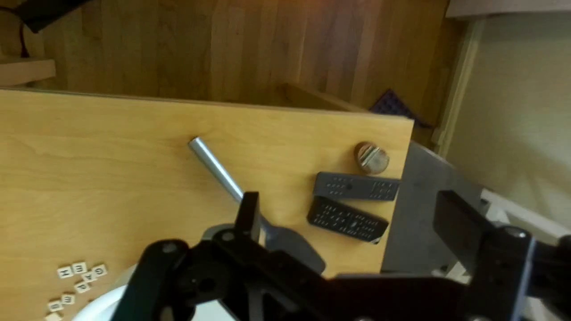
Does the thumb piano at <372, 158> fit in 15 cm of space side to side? Yep
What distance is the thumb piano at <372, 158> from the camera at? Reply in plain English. The distance between the lens and the thumb piano at <372, 158> is 551 mm.
